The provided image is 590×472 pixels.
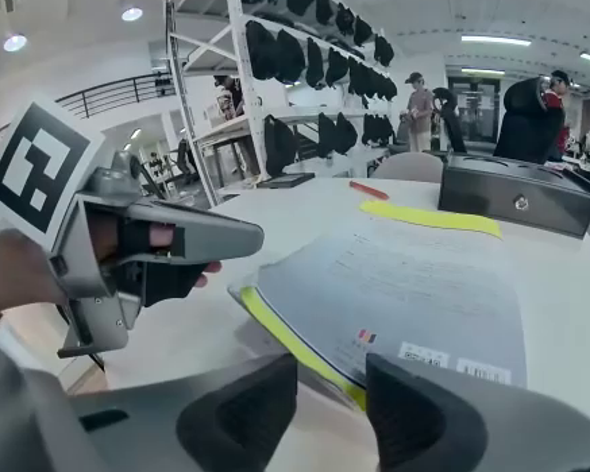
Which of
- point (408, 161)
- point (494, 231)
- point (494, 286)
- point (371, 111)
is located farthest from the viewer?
point (371, 111)

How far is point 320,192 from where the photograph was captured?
0.459 metres

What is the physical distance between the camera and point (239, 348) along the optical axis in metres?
0.147

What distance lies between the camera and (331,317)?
137mm

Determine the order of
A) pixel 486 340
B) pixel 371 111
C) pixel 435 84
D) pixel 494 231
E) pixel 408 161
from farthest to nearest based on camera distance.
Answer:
pixel 435 84
pixel 371 111
pixel 408 161
pixel 494 231
pixel 486 340

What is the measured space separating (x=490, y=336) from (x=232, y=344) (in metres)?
0.190

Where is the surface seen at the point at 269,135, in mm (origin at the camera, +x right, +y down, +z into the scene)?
(-109, -399, 785)

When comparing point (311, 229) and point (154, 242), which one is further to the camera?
point (311, 229)

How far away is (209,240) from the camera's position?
13.5 cm

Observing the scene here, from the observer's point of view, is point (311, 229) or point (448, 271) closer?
point (448, 271)

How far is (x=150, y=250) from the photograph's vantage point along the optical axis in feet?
0.407

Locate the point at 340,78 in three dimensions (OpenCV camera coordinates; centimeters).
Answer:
(26.3, -104.9, 116.1)

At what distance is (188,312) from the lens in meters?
0.200

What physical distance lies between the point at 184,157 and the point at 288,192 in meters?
3.457

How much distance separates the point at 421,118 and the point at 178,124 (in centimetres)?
615.3

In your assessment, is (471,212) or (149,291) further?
(471,212)

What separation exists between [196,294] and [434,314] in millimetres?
239

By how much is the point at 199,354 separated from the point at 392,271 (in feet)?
0.593

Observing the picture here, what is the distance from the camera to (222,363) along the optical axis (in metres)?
0.138

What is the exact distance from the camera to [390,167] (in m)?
0.685

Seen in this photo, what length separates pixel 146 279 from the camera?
5.27 inches

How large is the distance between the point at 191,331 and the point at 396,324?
0.587 feet

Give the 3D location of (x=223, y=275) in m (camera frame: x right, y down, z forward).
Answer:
(-0.089, 0.048, 0.247)
